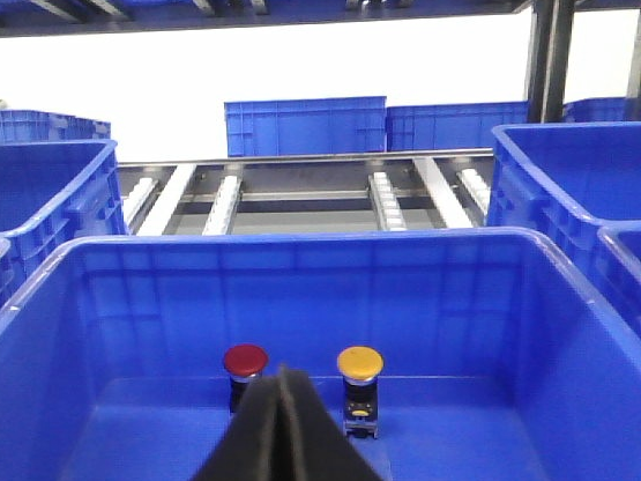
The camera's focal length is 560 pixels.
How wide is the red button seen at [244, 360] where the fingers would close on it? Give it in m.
0.037 meters or so.
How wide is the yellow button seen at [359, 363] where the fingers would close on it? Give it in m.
0.037 meters or so.
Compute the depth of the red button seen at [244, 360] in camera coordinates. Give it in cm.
The camera is 48.3 centimeters from the red button seen at [244, 360].
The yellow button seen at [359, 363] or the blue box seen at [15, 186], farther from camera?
I think the blue box.
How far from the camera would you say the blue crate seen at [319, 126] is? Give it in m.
It's roughly 1.439 meters from the lens.
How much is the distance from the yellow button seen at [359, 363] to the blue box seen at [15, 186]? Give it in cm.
About 60.6 centimeters.
